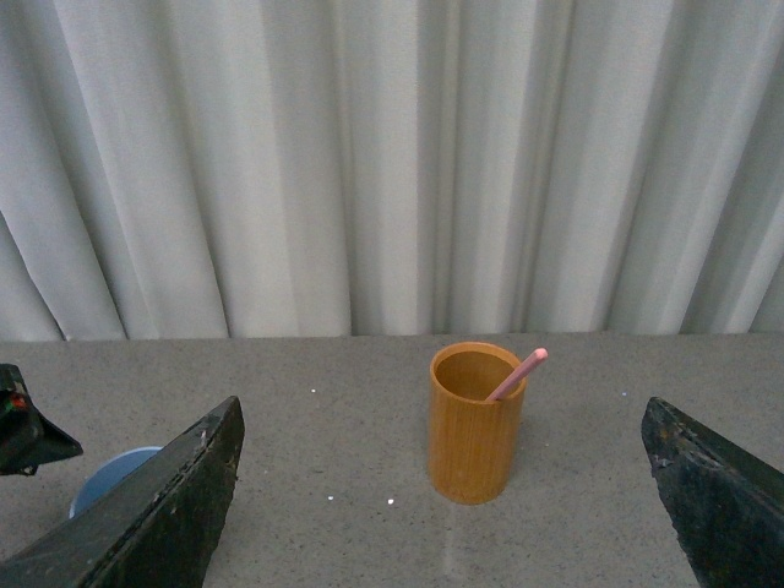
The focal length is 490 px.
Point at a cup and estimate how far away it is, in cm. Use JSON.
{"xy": [472, 429], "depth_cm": 39.8}
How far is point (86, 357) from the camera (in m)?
0.637
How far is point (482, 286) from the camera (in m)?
0.669
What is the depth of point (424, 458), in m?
0.495
